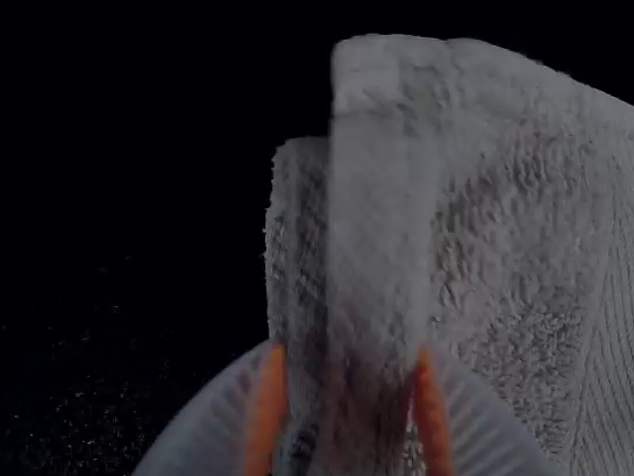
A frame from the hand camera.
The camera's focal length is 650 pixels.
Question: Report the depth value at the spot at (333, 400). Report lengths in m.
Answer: I'd estimate 0.132 m.

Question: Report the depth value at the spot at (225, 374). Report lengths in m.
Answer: I'd estimate 0.119 m.

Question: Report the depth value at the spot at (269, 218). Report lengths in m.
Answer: I'd estimate 0.138 m.

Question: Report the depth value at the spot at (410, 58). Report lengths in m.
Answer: I'd estimate 0.136 m.

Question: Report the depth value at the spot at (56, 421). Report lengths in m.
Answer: I'd estimate 0.137 m.

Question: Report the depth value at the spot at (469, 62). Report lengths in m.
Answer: I'd estimate 0.140 m.

